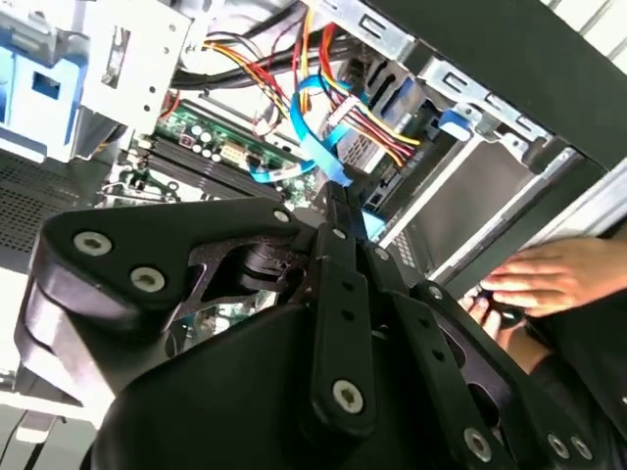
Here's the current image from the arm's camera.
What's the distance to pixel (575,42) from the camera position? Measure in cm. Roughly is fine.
17 cm.

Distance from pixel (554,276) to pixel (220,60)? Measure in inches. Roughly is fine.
17 in.

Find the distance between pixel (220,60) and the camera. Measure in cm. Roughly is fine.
32 cm.

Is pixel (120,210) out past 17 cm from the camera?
No.

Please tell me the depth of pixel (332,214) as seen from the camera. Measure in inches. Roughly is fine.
6 in.

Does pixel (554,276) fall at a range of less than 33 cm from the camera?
No.

